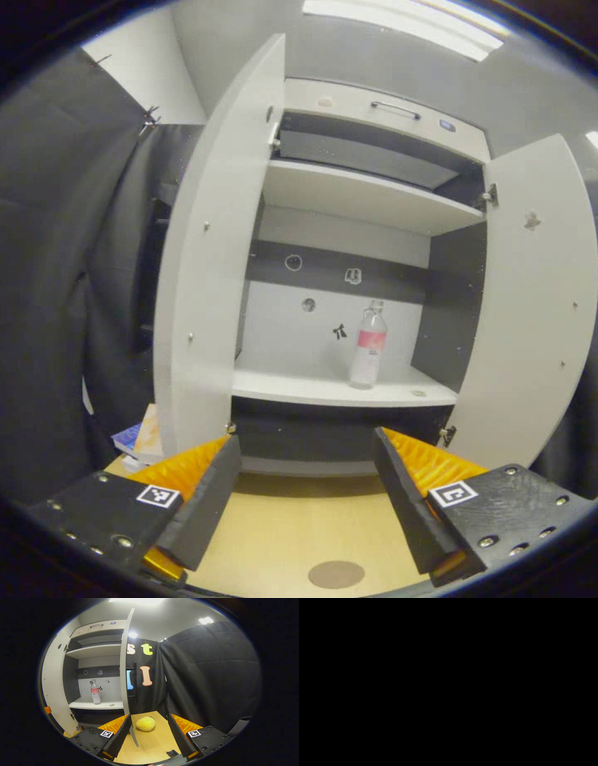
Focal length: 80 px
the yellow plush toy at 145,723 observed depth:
559 mm
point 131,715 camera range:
887 mm
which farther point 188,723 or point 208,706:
Point 208,706
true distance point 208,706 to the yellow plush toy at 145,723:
660 mm
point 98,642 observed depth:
397 mm
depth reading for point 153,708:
1065 mm
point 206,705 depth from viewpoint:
591 mm
